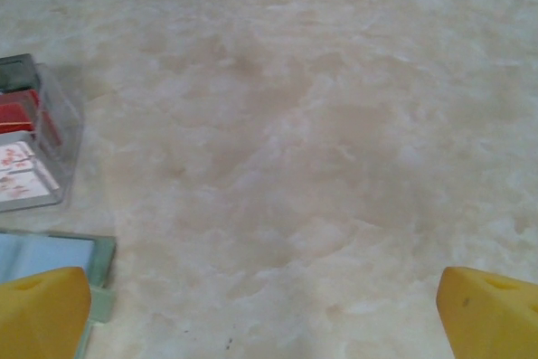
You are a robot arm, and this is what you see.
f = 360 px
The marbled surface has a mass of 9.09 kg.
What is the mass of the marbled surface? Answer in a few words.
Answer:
9.09 kg
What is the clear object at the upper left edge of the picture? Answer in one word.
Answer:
Container
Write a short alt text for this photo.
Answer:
Open yellow gripper above a marbled surface
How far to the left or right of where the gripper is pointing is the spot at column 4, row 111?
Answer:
Left: 20.8cm.
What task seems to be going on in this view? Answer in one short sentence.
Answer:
You seem to be holding your open gripper over a mostly clear surface, but the exact task isn't clear.
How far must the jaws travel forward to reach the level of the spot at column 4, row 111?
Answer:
20.2cm.
